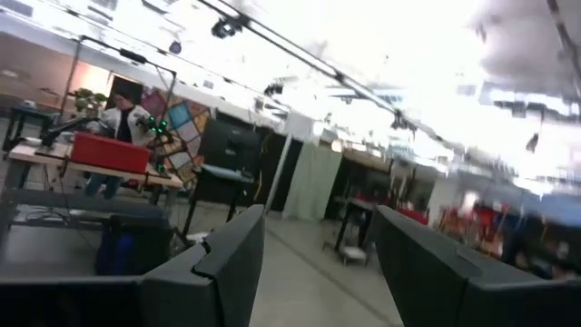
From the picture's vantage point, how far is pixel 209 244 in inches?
2.84

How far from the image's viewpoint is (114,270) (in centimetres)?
207.7

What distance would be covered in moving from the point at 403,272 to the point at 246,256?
44mm

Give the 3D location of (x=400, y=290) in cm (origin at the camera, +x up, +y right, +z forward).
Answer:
(-3.6, 3.1, 8.4)

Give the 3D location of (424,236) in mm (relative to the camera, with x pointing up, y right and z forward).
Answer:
(-19, 35, 78)

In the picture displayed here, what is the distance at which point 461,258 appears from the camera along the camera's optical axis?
2.60 inches

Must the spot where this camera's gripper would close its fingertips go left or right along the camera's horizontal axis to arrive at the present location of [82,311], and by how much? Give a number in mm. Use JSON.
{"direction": "left", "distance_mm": 36}

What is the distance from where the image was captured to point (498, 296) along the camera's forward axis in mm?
50

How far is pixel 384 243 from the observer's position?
0.094 m

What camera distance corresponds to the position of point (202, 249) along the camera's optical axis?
7.0 centimetres

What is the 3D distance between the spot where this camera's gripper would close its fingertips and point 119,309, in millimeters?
81

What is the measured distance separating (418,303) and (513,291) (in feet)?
0.105

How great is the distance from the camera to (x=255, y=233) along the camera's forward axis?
87 millimetres

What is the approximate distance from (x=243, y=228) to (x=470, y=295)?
56 mm

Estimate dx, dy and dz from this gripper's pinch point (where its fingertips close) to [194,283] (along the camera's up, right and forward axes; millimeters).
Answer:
(-2, -28, -57)

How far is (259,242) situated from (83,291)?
0.059 metres

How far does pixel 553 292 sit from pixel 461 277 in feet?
0.064

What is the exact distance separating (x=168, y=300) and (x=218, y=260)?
0.025 m

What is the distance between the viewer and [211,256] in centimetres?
6.6

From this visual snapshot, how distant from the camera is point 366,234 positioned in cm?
416.1

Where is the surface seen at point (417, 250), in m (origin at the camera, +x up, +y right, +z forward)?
(-0.022, 0.032, 0.075)
